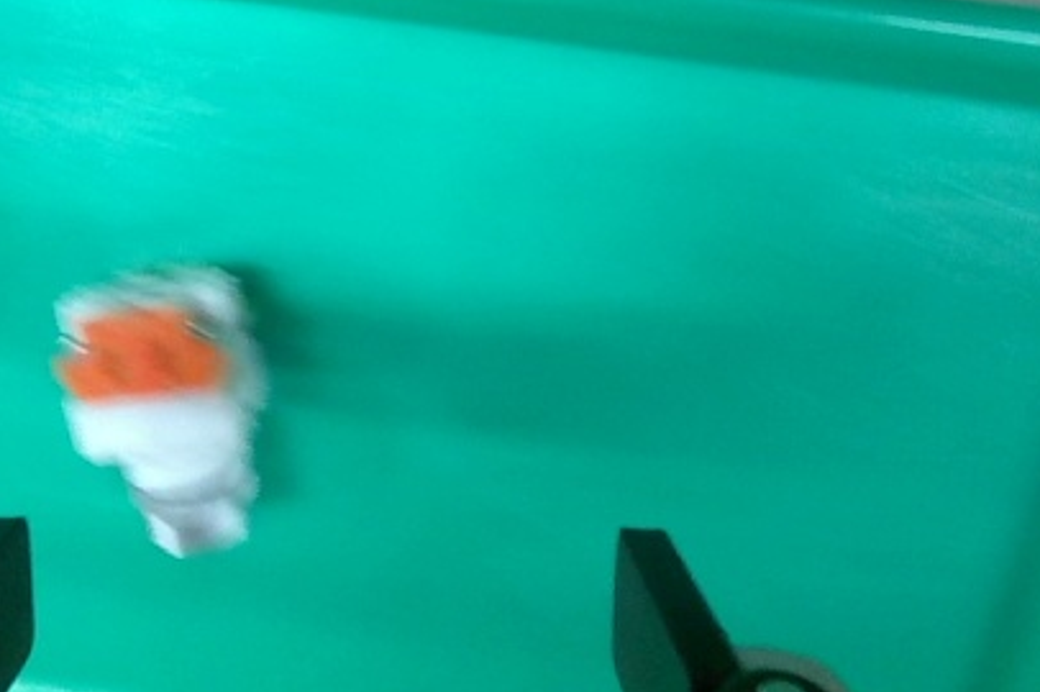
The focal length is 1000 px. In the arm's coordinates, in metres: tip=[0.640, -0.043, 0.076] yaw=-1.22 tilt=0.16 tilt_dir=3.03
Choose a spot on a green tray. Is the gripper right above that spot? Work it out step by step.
Green tray: at (780, 270)
Where the gripper would land: (368, 387)
Offset right in the image ≈ 0.095 m
Offset up in the image ≈ 0.030 m
Image right, in the arm's axes = (cos(yaw), sin(yaw)) = (cos(-1.22), sin(-1.22)) = (0.344, -0.939)
Image up, in the arm's axes = (-sin(yaw), cos(yaw)) = (0.939, 0.344)
Move = offset right * image right + offset up * image up = 0.095 * (0.344, -0.939) + 0.030 * (0.939, 0.344) = (0.061, -0.079) m
Target = tip + move = (0.640, -0.043) + (0.061, -0.079) = (0.701, -0.122) m
Length of the move = sqrt(0.061^2 + (-0.079)^2) = 0.100 m
Lined up (within 0.02 m)? 0.100 >= 0.02, so no
